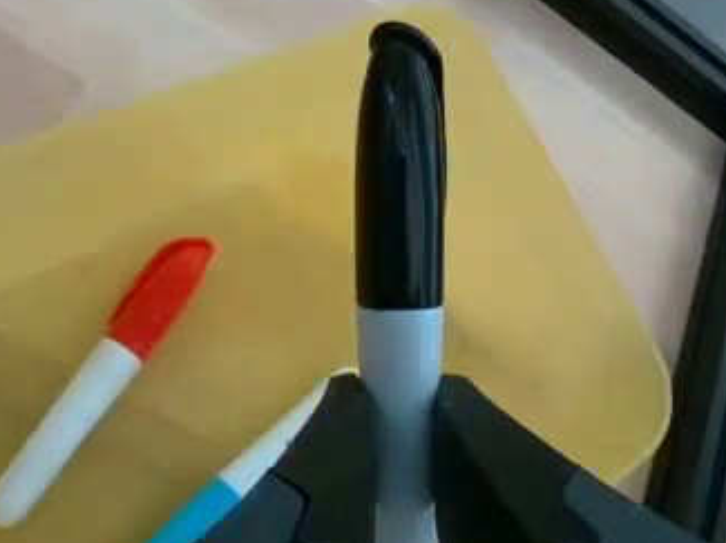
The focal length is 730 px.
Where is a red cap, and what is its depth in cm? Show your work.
Pixel: (157, 298)
Edge pixels: (137, 275), (184, 306)
Span in the image = √((184 - 137)² + (306 - 275)²) = 56 px
Physical span ≈ 1.6 cm
Depth = focal length × physical span / span in the image = 730 × 1.6 / 56 = 20.9 cm
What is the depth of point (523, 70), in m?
0.282
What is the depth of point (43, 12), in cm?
21.5
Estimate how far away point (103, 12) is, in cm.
22.2
